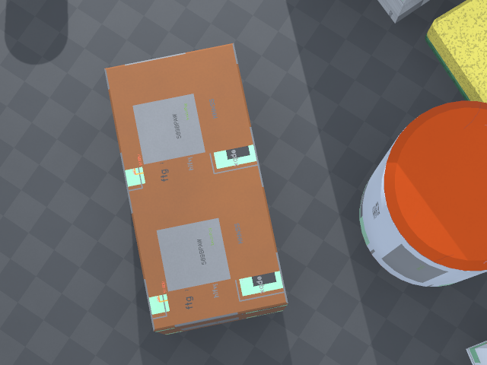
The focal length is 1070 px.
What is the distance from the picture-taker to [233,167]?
0.486 metres

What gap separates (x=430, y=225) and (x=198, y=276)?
105mm

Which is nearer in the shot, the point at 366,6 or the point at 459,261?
the point at 459,261

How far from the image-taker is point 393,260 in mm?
513

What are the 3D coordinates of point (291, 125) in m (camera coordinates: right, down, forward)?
(0.026, -0.030, 0.571)

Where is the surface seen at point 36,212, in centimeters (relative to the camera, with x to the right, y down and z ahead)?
(-10.9, 1.6, 56.4)

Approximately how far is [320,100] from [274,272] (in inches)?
5.10

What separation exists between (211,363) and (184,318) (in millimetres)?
83

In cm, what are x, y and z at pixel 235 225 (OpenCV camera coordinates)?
(-0.4, 1.9, 48.2)

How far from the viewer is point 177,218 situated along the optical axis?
0.483 meters

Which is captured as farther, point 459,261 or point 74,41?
point 74,41

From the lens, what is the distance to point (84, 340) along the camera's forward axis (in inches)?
21.76

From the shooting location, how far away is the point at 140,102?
1.612 feet

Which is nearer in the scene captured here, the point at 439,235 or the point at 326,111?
the point at 439,235

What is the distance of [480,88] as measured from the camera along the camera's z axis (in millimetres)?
546

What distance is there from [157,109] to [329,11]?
0.138 metres

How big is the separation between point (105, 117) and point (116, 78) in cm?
8.1

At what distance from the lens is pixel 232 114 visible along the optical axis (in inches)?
19.30

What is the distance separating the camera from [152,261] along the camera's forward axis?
0.479 meters

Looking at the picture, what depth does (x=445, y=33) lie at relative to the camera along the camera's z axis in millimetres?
550

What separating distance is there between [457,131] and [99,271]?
20.7 centimetres
